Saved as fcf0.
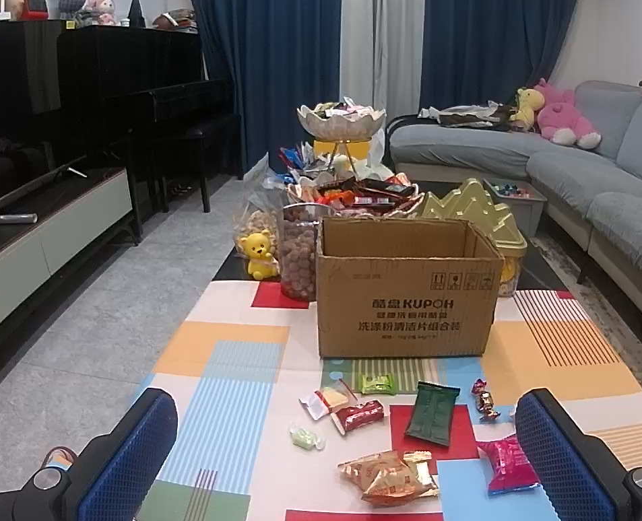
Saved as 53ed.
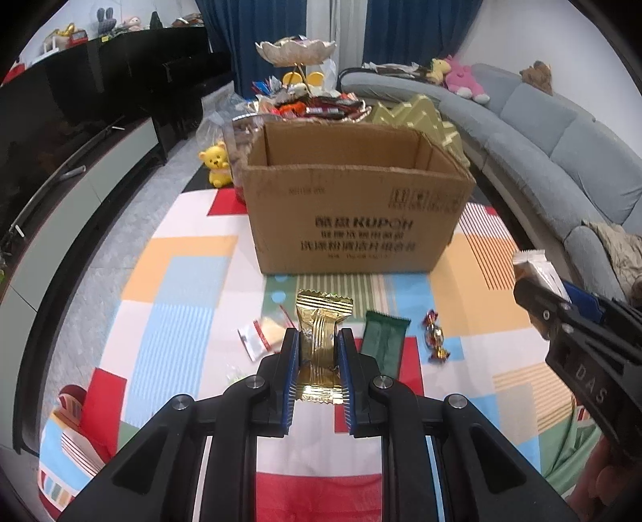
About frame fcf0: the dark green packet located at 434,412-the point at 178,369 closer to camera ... the dark green packet located at 434,412
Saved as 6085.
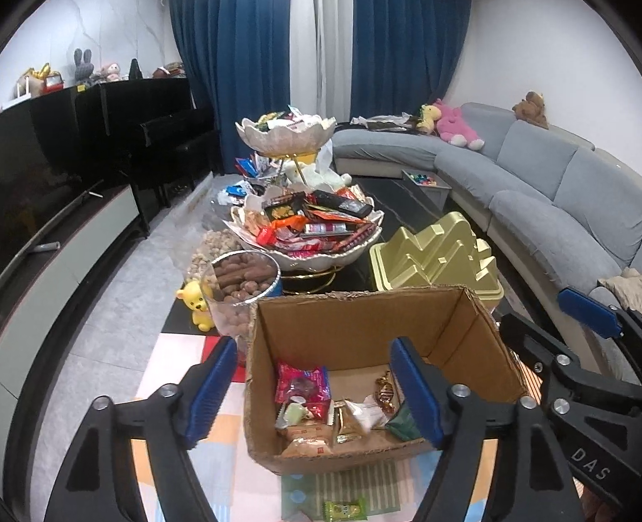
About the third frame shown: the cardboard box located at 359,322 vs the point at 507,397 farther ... the cardboard box located at 359,322
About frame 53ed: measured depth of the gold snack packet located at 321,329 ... 12.1cm
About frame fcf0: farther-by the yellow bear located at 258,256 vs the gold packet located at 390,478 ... 41.0cm
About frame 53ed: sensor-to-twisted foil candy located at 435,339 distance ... 24.8cm
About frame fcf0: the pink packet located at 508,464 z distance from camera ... 34.8cm
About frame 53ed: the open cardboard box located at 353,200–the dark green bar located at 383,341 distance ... 15.0cm
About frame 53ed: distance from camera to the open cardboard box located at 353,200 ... 22.3cm
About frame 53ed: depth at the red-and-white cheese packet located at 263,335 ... 25.7cm
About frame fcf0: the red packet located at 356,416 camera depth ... 43.9cm
